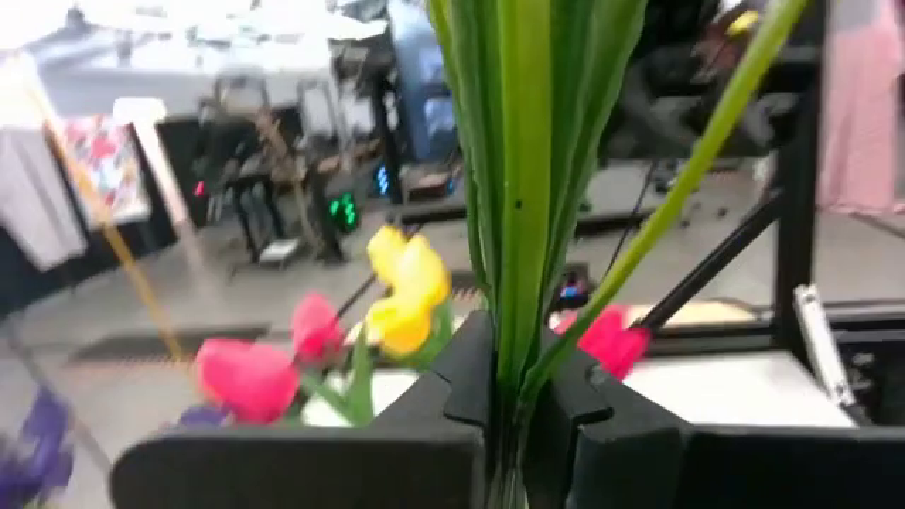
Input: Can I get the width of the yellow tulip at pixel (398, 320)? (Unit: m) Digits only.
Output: 0.037
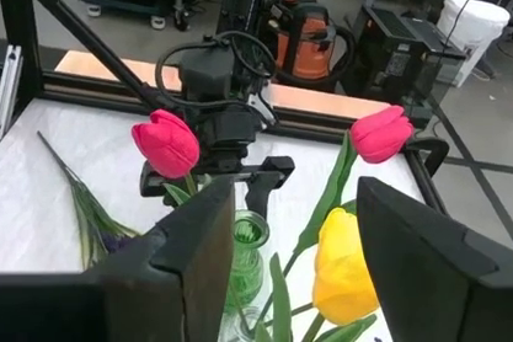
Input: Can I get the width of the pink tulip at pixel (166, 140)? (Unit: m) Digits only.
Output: 0.032
